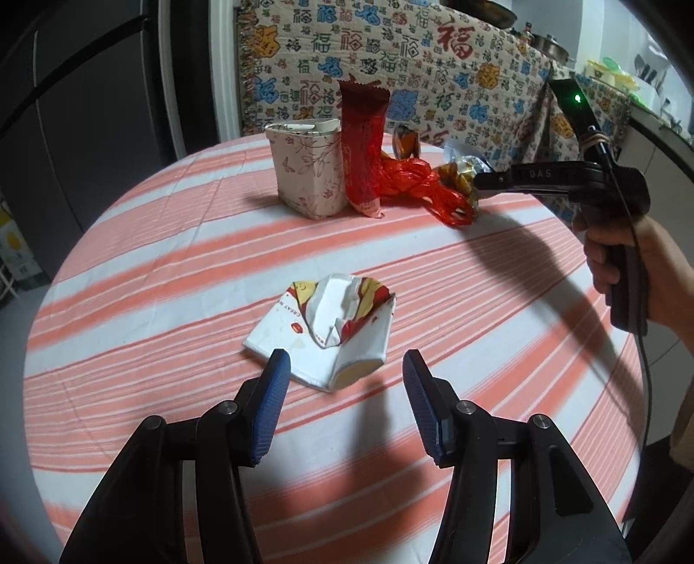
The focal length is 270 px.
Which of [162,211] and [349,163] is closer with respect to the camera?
[349,163]

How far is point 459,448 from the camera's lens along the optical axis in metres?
0.064

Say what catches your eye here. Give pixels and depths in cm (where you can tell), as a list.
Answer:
- striped round table (173, 260): 18.5 cm
- floral paper box (308, 169): 19.0 cm
- red plastic bag (412, 182): 22.7 cm
- red wrapper (362, 147): 17.4 cm
- patterned cloth (433, 65)

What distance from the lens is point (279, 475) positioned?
0.104 m

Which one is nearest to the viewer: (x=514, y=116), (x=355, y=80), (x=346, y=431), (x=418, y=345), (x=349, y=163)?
(x=346, y=431)

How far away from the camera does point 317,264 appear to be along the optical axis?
19.2 cm

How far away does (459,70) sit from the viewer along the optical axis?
0.499 meters

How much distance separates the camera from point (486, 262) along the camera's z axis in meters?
0.213

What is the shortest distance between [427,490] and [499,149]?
3.230 ft

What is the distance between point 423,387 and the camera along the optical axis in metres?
0.089

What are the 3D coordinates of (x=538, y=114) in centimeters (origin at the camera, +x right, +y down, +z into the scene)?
(66.2, -59.8, 59.0)

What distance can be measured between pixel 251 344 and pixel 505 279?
20.4 cm

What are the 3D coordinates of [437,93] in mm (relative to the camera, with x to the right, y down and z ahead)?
(253, -535, 557)

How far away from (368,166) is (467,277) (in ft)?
0.383

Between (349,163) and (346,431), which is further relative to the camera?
(349,163)

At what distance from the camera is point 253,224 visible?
21.7 centimetres

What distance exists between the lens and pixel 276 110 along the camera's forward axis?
55.8 cm

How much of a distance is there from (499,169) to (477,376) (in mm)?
949
